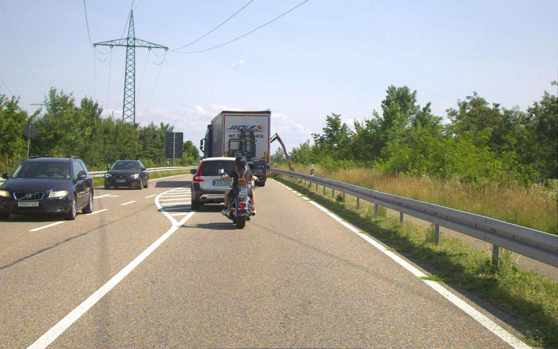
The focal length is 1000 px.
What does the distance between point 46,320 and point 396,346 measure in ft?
10.7

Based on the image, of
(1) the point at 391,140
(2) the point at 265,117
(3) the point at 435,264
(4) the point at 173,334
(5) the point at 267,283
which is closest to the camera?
(4) the point at 173,334

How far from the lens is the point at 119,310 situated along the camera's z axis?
31.8 ft

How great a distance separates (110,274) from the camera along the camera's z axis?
12.7 metres

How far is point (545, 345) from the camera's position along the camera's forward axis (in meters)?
7.95

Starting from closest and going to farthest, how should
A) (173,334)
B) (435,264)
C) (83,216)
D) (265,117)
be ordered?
(173,334), (435,264), (83,216), (265,117)

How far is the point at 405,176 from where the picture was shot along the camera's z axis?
43.0m

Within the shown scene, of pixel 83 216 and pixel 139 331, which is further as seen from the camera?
pixel 83 216

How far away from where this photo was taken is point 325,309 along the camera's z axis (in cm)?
996

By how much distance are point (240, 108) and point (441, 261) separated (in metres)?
38.9

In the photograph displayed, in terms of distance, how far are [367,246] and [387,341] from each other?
8537mm

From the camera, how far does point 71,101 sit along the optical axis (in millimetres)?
67838

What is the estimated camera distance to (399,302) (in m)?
10.4

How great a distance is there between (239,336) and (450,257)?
21.0 feet

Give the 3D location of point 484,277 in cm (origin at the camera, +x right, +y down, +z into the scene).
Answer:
(250, 127, 1202)

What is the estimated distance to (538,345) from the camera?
26.3 feet

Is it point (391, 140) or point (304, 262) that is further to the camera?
point (391, 140)

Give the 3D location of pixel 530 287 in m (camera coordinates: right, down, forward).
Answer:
(2.81, 1.28, 11.06)

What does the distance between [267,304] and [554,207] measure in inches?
539

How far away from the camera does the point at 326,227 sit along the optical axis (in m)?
21.7

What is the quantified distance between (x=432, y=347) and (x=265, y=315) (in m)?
2.04

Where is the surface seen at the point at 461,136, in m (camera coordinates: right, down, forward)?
(9.57, -1.77, 51.65)

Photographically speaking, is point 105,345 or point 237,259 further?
point 237,259
